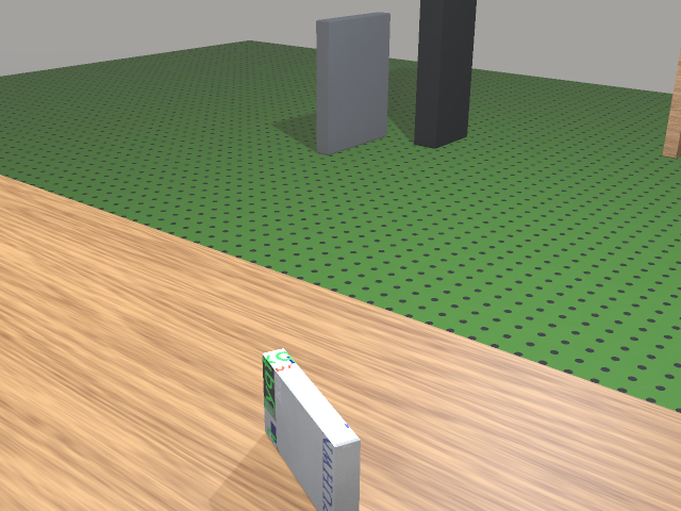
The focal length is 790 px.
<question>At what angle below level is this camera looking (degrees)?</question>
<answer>approx. 23°</answer>
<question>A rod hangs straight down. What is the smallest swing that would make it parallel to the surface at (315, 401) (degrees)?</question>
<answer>approx. 90°</answer>
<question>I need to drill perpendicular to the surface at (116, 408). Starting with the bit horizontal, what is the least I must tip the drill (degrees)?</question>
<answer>approx. 90°</answer>
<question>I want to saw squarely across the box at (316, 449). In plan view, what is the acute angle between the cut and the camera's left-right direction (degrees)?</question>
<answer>approx. 26°</answer>
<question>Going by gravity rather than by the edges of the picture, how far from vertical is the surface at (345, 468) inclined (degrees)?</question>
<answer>approx. 0°</answer>
